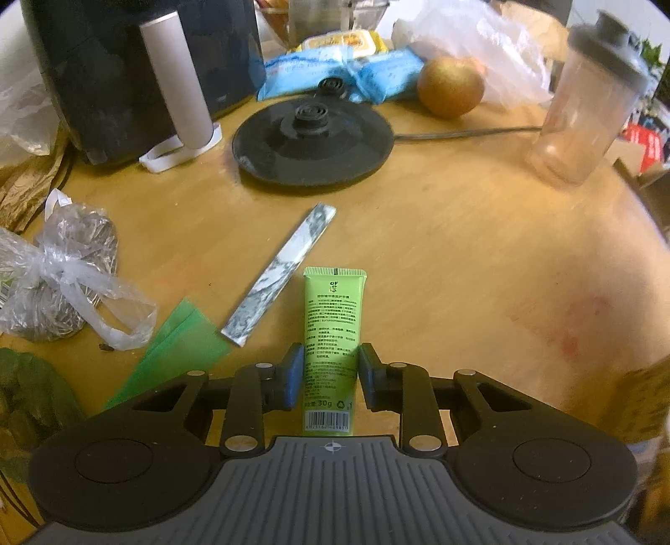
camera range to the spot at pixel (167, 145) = 23.9 centimeters
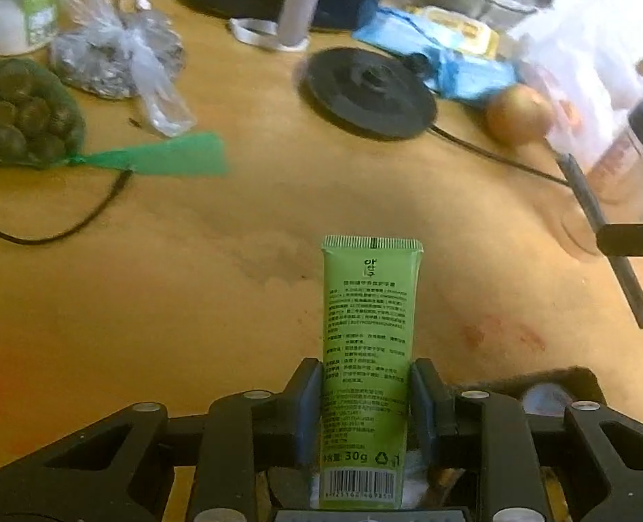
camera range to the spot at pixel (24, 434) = 21.3 centimeters
